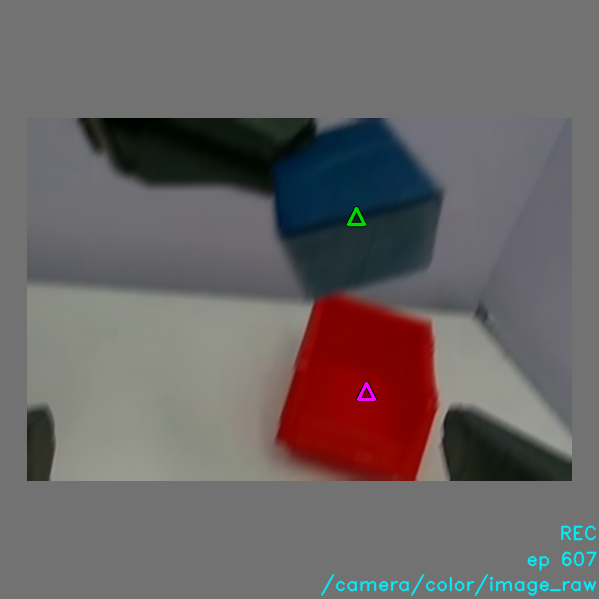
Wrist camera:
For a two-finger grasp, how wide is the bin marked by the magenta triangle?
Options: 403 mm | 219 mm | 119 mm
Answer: 119 mm
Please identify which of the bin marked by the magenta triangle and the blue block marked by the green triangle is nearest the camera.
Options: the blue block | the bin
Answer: the blue block
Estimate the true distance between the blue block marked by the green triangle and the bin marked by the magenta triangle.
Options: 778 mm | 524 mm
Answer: 524 mm
